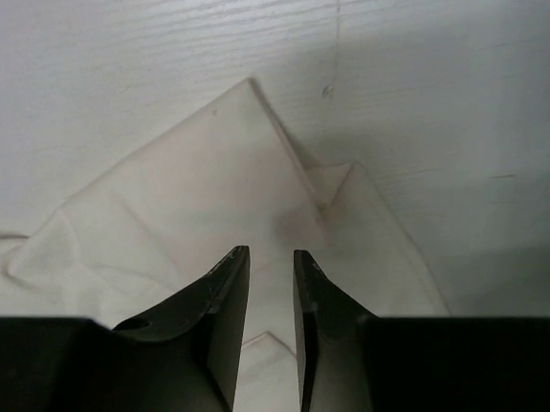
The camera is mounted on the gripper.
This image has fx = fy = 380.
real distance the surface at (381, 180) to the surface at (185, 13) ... 4.7 inches
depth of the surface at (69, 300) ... 9.6 inches
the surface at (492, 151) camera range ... 7.0 inches
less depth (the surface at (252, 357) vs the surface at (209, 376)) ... the surface at (209, 376)
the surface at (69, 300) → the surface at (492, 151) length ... 10.3 inches
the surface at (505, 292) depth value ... 8.1 inches
